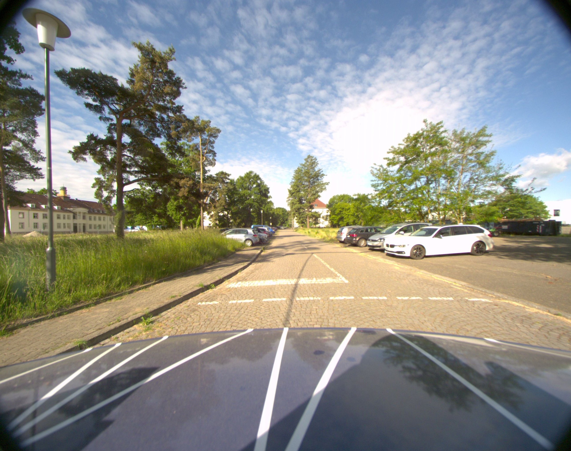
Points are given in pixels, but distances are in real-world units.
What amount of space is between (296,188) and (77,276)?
2995 inches

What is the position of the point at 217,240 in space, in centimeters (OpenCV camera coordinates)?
(-402, 72, 1167)

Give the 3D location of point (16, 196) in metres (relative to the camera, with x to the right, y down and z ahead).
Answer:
(-46.74, -5.40, 34.67)

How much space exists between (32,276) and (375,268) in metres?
9.77

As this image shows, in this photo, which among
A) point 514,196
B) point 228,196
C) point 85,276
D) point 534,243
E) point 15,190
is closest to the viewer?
point 85,276

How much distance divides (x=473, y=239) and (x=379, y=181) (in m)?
10.0

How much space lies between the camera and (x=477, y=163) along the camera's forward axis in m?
17.5

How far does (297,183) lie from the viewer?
254ft

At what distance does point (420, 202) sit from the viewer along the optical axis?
1556 cm

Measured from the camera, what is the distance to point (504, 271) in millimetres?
6822

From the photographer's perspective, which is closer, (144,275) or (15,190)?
(144,275)

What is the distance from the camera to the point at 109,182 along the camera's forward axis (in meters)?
52.7

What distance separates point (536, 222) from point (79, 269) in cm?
3596

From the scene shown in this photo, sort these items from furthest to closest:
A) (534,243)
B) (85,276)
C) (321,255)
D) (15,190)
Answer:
1. (15,190)
2. (534,243)
3. (321,255)
4. (85,276)

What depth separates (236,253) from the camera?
38.3 ft

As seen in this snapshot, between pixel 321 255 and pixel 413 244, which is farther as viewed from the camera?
pixel 321 255

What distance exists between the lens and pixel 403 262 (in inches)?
353

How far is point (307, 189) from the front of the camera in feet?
262

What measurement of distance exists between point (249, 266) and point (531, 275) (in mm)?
9439

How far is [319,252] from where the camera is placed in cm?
1261

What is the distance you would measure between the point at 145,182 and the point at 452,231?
2371cm

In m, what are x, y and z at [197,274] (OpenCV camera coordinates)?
(-3.10, 1.64, 6.97)

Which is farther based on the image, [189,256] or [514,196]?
[514,196]
